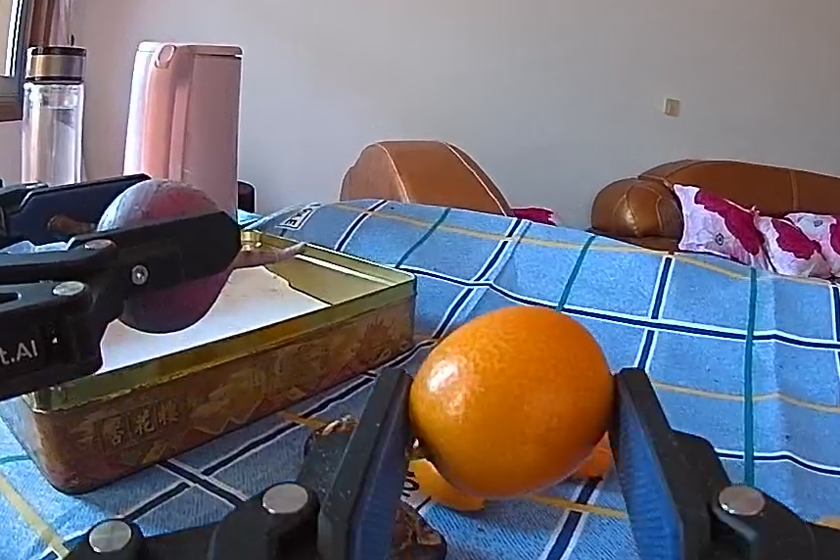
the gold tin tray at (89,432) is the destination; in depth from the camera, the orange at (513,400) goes farther
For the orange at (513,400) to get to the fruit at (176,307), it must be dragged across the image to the left.
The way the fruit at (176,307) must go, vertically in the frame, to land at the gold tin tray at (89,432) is down.
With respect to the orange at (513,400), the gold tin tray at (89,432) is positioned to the left in the frame.
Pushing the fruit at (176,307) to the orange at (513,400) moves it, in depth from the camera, closer
